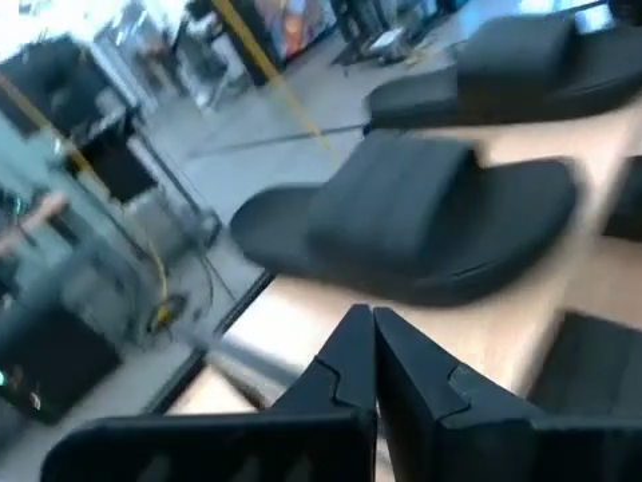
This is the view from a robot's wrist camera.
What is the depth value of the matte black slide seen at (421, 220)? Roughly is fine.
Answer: 214mm
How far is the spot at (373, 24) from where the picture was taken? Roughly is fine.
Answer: 4235mm
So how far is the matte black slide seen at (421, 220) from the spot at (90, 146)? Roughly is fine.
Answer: 2502mm
